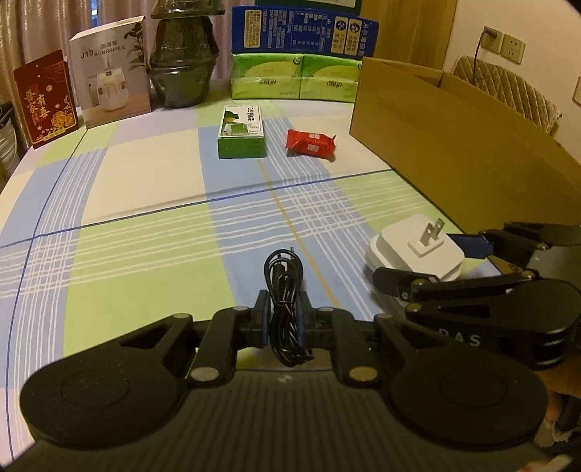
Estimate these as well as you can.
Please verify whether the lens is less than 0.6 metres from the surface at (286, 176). Yes.
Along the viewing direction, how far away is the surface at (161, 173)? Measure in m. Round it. Approximately 0.29 metres.
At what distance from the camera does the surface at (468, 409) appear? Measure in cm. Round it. Roughly 4 centimetres.
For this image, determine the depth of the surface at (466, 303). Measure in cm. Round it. Maybe 10 centimetres.
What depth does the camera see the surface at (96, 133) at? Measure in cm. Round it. The surface at (96, 133) sits about 36 centimetres away.
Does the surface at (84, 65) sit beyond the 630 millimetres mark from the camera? No.
